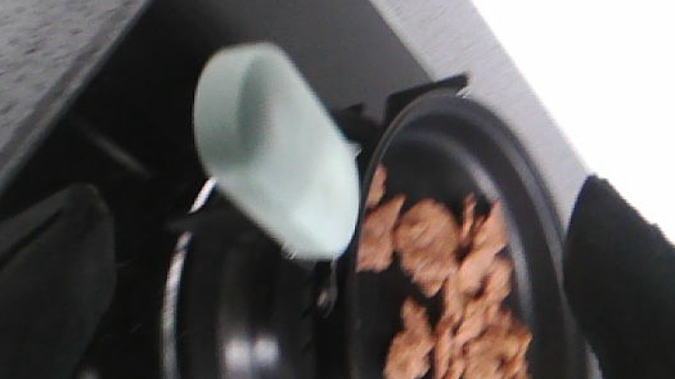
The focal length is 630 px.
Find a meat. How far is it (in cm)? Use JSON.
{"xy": [374, 257], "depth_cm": 22.2}
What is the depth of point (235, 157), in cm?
12.0
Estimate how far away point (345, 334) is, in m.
0.18
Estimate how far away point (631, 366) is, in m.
0.08
